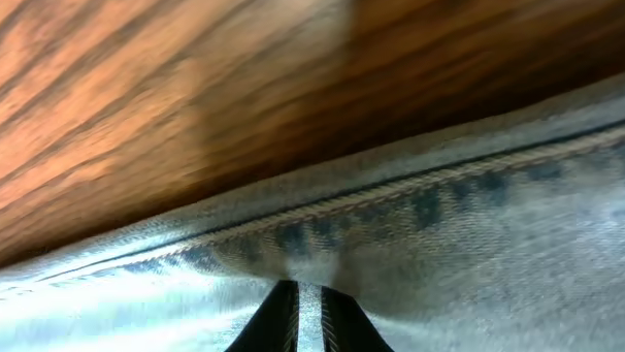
the spot at (13, 76) depth:
6.9 cm
depth at the spot at (283, 304):
7.5 cm
the spot at (218, 34) vs the spot at (504, 324) farther:
the spot at (504, 324)
